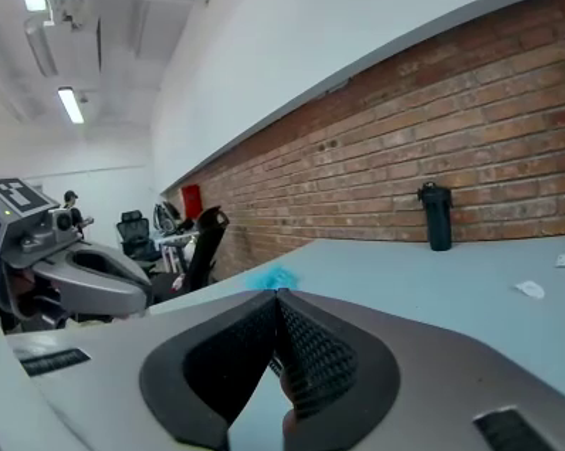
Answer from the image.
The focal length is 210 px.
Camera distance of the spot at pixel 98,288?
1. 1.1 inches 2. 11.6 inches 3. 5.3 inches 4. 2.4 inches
3. 5.3 inches
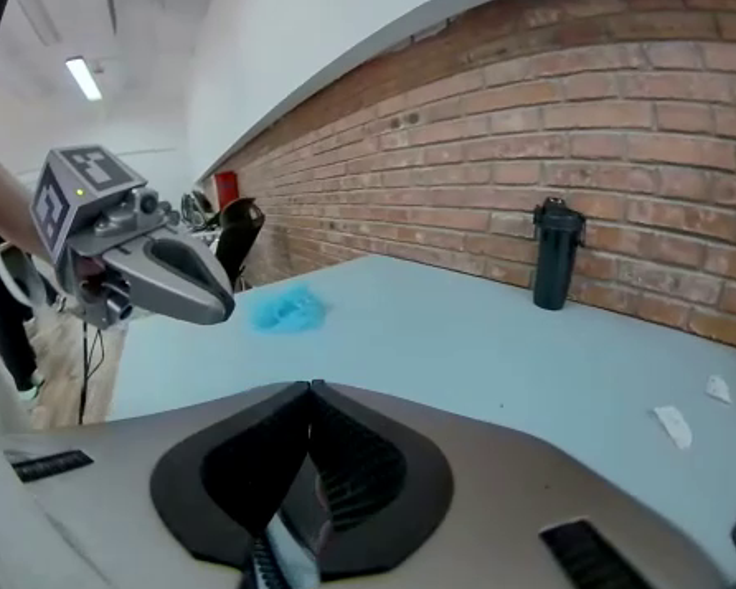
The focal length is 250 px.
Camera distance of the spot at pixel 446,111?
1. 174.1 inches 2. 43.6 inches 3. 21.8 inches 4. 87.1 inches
3. 21.8 inches
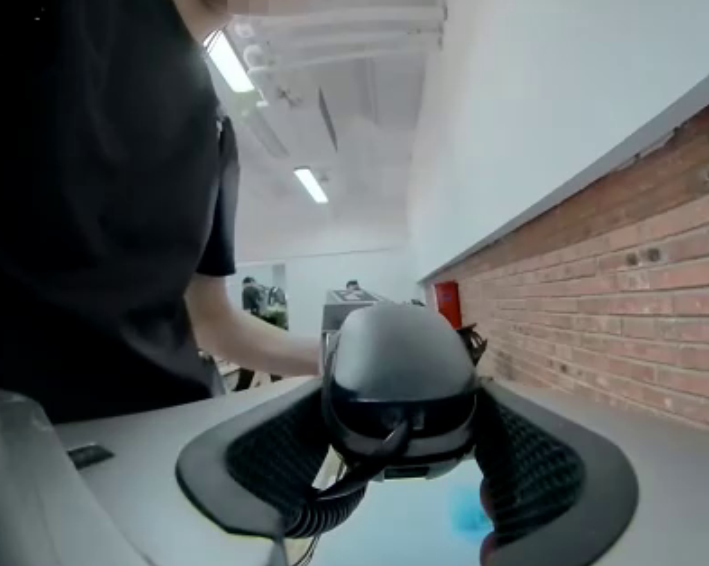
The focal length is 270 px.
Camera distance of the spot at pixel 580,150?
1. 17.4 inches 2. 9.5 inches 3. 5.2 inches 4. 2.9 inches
1. 17.4 inches
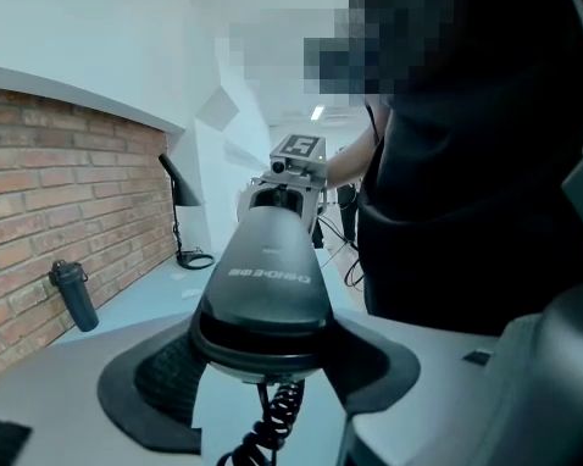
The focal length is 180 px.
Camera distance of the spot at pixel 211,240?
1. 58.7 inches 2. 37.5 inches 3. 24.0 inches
2. 37.5 inches
